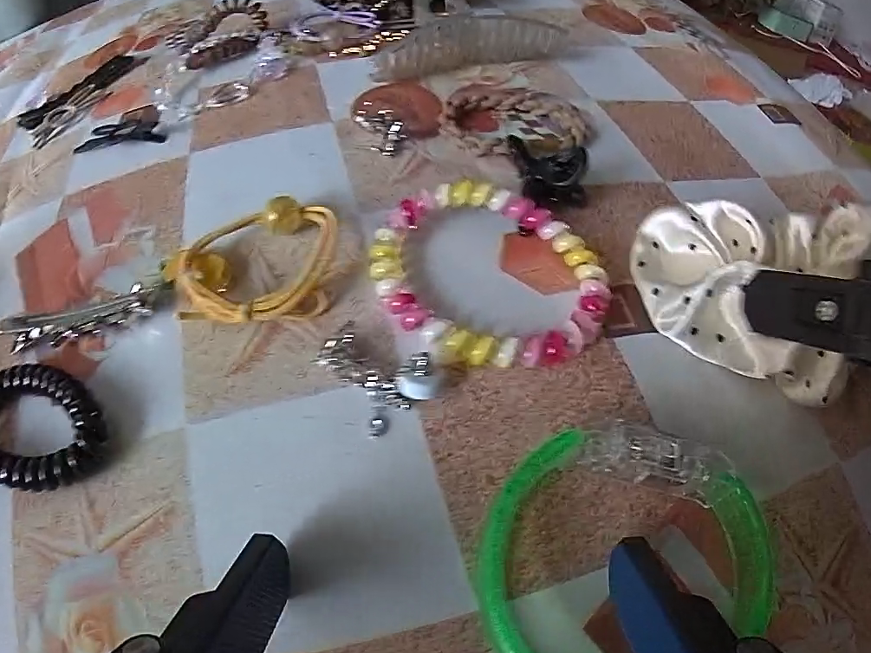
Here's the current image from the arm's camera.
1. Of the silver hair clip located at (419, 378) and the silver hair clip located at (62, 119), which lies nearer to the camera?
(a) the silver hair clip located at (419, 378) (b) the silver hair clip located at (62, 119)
a
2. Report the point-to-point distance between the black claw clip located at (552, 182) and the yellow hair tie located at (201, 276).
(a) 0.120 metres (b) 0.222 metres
a
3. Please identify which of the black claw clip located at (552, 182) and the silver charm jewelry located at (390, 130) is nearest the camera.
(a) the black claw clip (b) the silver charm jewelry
a
